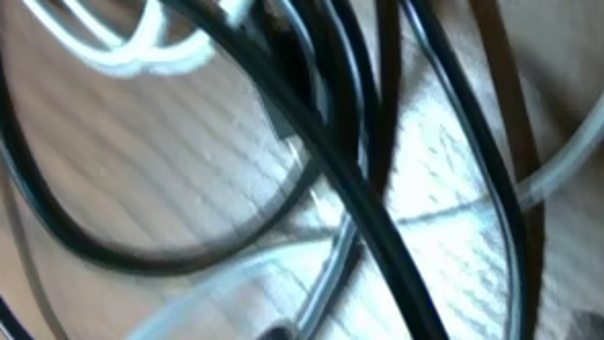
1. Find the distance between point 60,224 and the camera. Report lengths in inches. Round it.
It's roughly 7 inches from the lens.
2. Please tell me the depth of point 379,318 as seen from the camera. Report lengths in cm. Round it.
Around 14 centimetres.
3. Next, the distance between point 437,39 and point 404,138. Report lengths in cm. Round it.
Best guess: 2 centimetres.
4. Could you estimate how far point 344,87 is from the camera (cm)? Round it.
It's about 12 centimetres away.
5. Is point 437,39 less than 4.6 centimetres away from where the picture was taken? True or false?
false
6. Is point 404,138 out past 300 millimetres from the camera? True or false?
false
